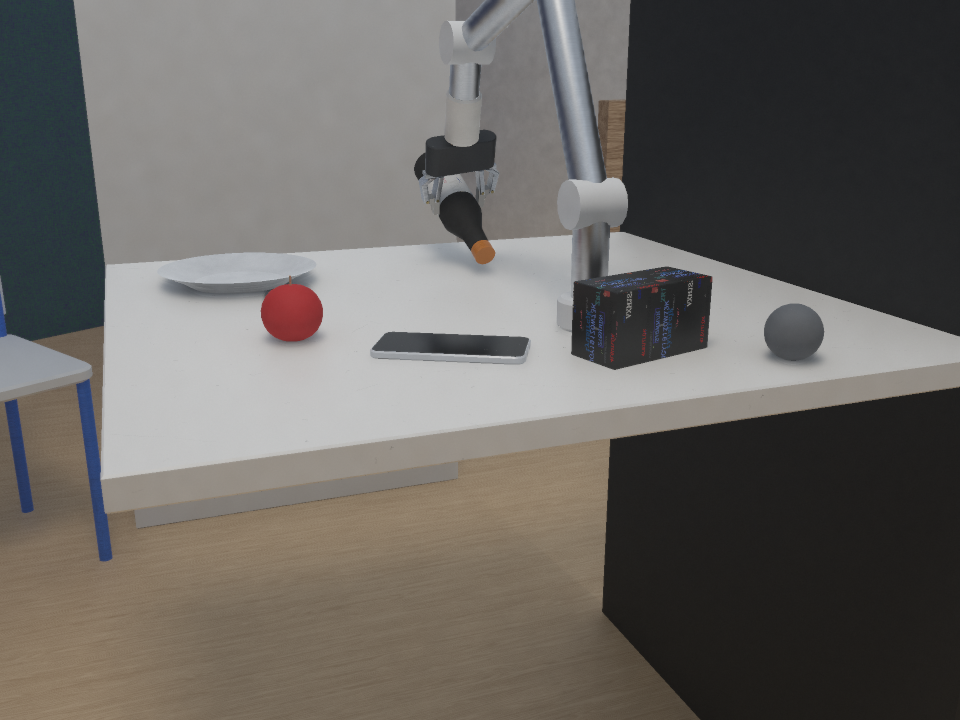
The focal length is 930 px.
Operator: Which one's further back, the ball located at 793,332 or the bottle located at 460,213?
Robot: The bottle.
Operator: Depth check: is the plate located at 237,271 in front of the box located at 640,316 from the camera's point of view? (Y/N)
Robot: N.
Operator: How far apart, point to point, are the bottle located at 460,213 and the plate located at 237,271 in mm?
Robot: 327 millimetres.
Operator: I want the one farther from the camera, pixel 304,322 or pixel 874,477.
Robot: Pixel 874,477.
